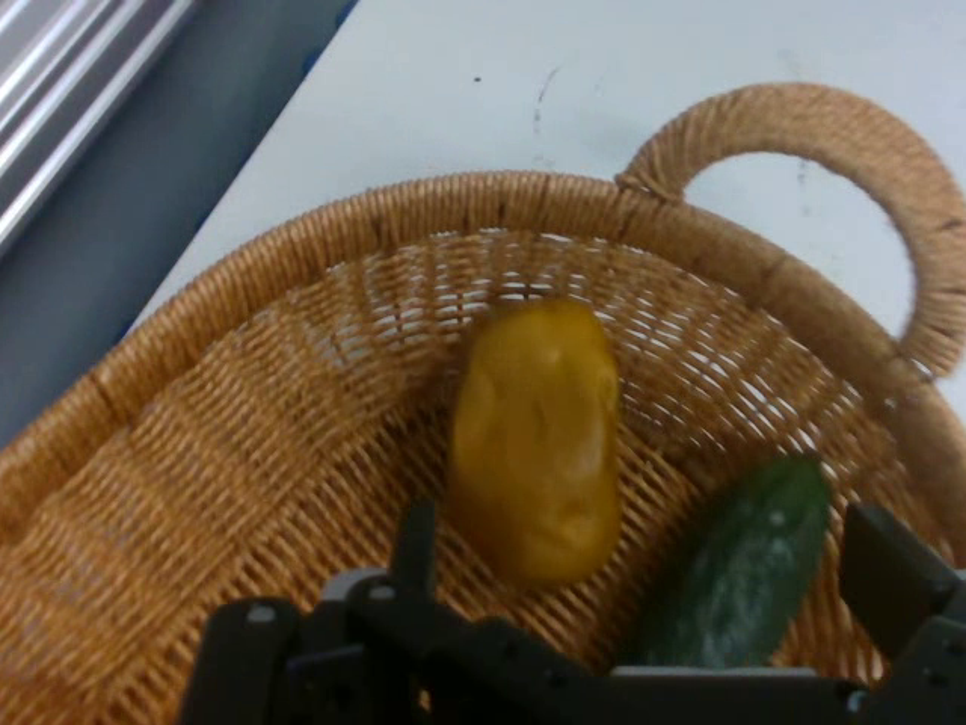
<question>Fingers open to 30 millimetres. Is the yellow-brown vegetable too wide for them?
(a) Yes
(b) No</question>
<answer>(a)</answer>
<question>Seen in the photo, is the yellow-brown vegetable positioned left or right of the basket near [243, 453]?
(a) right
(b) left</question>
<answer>(a)</answer>
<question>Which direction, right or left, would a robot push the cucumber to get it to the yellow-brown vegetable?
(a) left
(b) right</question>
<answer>(a)</answer>
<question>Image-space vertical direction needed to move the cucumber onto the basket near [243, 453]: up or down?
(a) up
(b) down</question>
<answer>(a)</answer>
